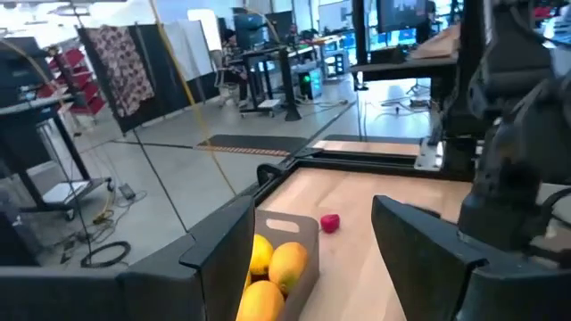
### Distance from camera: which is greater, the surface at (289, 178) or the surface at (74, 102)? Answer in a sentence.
The farther one is the surface at (74, 102).

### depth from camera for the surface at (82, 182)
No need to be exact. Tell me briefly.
About 288 cm from the camera.

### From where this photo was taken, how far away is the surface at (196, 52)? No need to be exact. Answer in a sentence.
It's 514 cm away.

